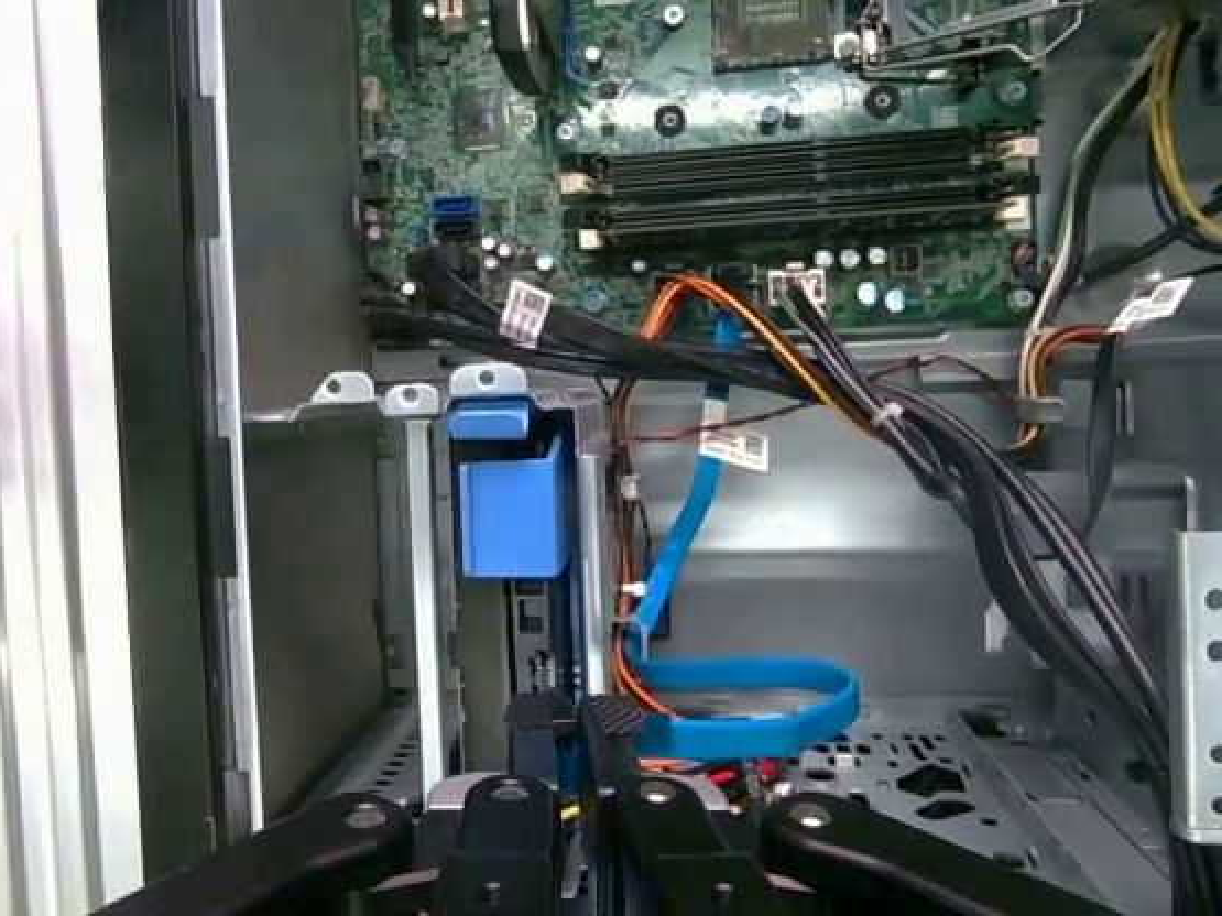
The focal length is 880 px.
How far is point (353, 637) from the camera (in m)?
0.318
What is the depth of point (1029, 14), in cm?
28.6
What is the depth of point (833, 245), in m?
0.312
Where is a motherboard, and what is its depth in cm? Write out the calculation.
Pixel: (633, 78)
Endpoints: (359, 94), (1035, 94)
Size in pixels = 1035 - 359 = 676 px
Physical size ≈ 24.8 cm
Distance = focal length * physical size / size in pixels = 880 * 24.8 / 676 = 32.3 cm
